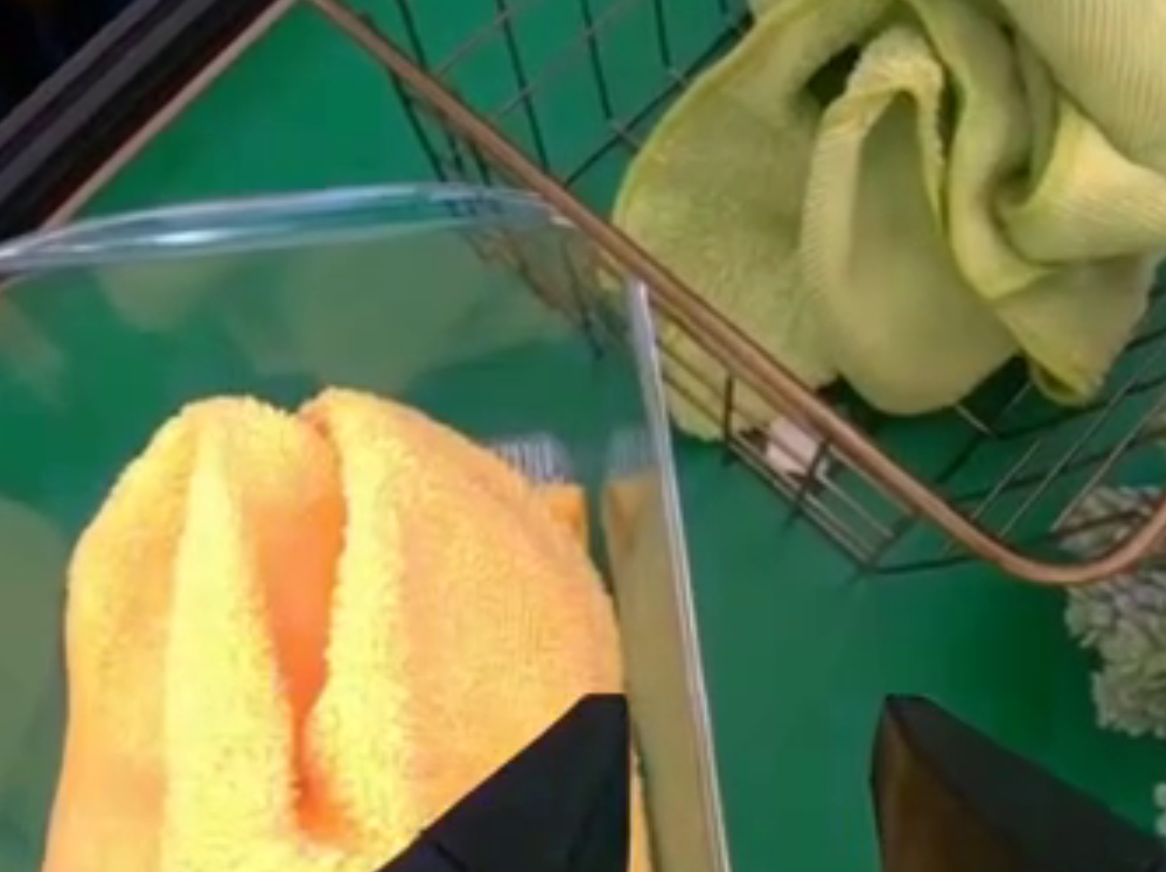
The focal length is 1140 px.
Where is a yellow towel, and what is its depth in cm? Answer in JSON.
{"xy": [344, 611], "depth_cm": 22.6}
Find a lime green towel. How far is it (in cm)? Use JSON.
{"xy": [922, 211], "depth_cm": 27.2}
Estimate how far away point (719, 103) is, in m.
0.312
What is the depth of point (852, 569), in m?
0.343
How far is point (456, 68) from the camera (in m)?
0.379
